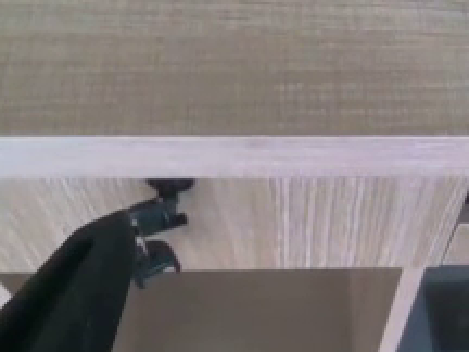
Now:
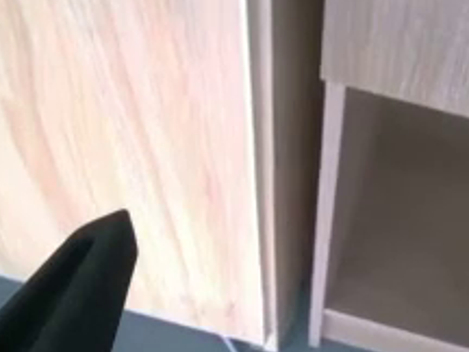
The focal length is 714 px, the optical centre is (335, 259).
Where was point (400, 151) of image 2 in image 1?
hidden
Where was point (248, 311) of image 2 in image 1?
out of view
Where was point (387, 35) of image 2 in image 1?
out of view
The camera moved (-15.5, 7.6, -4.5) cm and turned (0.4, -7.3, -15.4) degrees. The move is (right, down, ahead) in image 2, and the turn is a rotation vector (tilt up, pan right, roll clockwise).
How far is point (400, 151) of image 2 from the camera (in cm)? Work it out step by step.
Same point in image 1: hidden, so can't triangulate
Depth ≈ 97.4 cm
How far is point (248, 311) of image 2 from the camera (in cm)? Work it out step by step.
Same point in image 1: out of view, so can't triangulate
Depth ≈ 81.1 cm
